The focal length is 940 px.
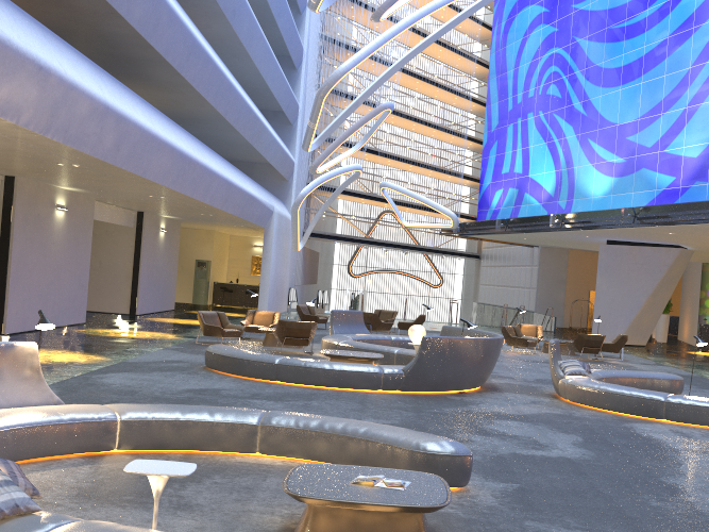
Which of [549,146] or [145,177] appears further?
[549,146]

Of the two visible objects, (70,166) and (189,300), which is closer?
(70,166)

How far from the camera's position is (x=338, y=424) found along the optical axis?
30.2 feet

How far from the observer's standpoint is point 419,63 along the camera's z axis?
5707 cm

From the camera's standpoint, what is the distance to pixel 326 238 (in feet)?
166

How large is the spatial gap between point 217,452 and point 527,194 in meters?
32.9

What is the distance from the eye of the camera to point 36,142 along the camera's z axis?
14.0m

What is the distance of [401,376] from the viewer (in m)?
15.4

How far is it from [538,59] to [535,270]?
13822 mm

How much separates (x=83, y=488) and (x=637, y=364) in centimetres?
2160

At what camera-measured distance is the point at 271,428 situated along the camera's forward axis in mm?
9251

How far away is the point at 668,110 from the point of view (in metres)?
30.9

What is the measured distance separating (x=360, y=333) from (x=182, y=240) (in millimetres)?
21744

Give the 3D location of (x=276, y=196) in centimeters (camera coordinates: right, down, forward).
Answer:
(-359, -322, 4383)

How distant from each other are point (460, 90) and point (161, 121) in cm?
4417

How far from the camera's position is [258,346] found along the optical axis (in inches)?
893

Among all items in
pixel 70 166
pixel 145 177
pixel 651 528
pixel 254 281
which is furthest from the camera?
pixel 254 281

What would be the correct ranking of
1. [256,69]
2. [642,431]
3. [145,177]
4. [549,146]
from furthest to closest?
[549,146], [256,69], [145,177], [642,431]

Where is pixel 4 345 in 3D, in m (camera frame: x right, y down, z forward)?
(-3.28, 0.74, 8.93)

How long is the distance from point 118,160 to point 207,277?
88.4 ft

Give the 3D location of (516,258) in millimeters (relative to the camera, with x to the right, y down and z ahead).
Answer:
(9498, -466, 55124)

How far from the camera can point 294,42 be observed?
40.3 metres

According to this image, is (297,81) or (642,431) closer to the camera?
(642,431)
